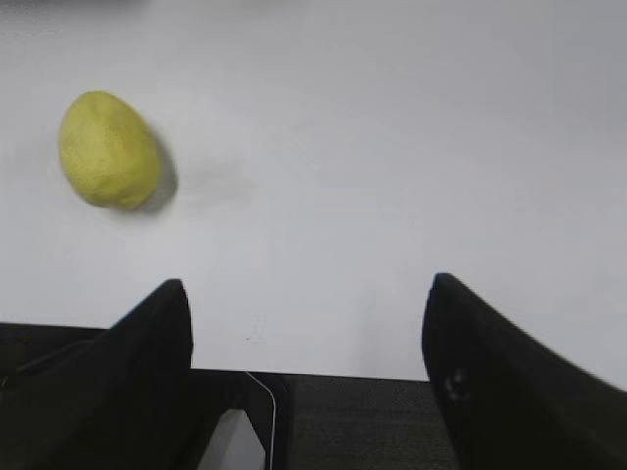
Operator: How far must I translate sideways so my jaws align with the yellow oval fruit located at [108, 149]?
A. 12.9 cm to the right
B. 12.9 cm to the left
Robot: B
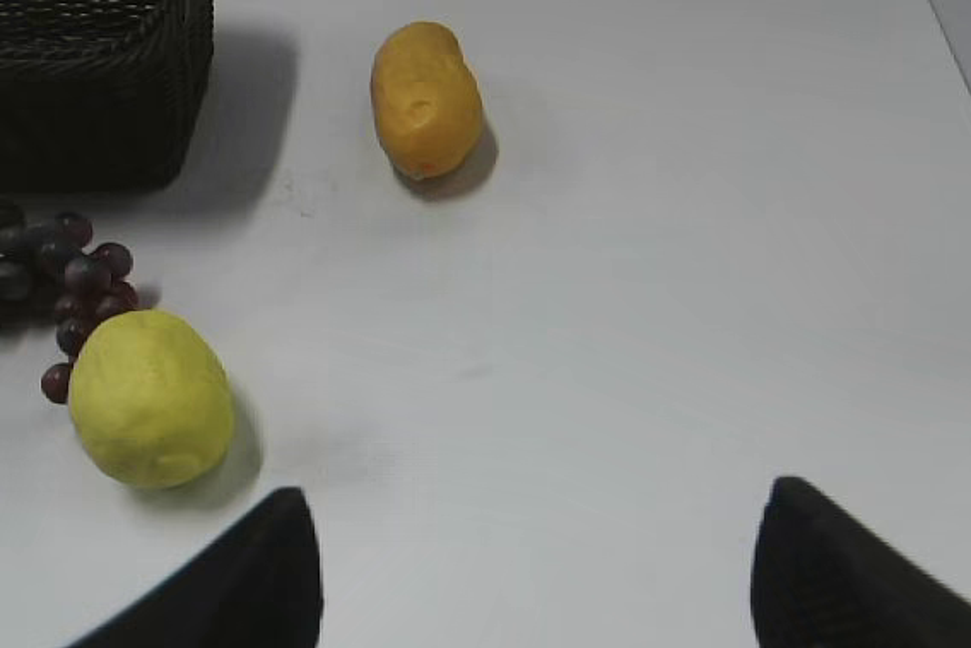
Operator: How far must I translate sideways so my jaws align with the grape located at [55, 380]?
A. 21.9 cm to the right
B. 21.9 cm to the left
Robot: B
